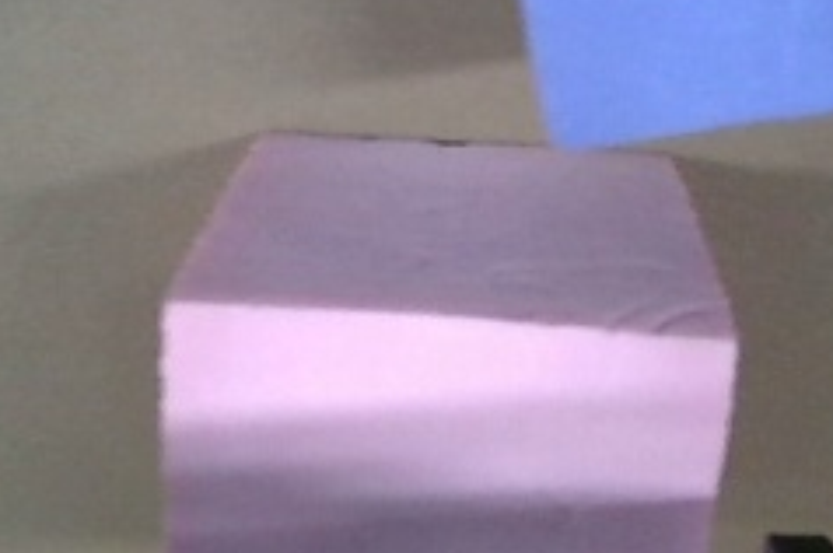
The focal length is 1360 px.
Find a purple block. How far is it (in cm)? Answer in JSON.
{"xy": [449, 355], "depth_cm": 14.3}
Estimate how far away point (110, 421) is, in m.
0.216
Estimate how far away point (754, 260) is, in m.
0.204
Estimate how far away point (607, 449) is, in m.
0.145
